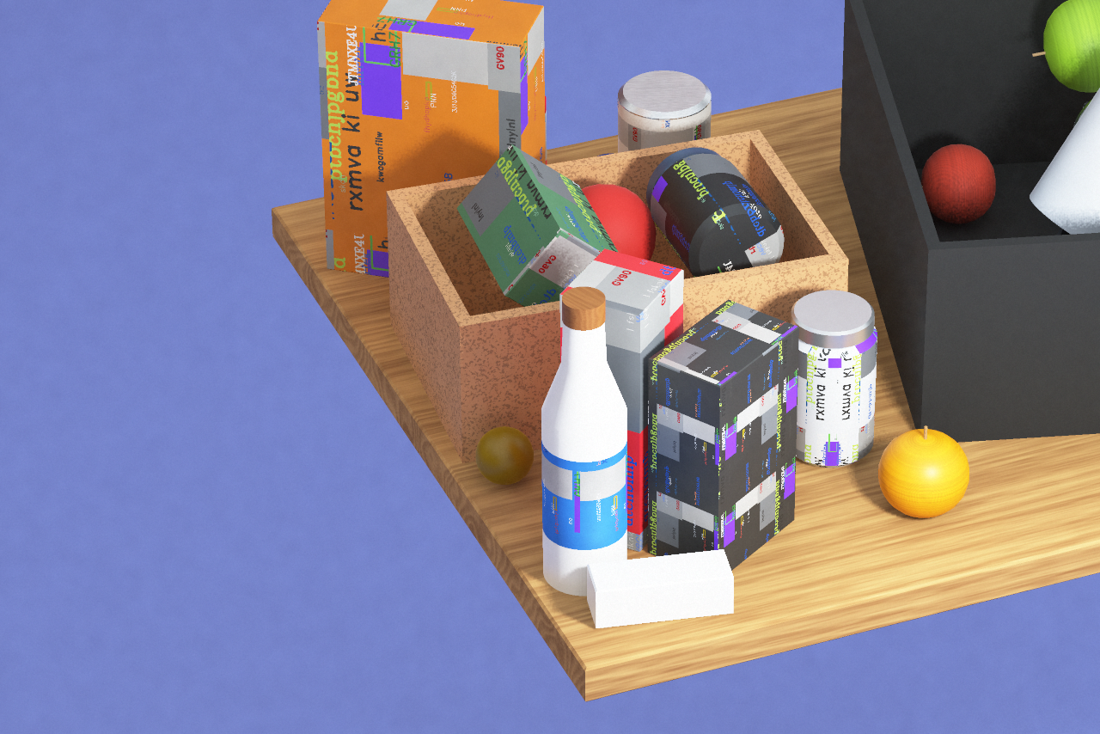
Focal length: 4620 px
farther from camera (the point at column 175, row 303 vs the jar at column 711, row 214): point at column 175, row 303
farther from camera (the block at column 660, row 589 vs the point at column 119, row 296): point at column 119, row 296
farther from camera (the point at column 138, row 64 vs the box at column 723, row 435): point at column 138, row 64
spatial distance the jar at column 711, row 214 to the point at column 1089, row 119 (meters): 0.30
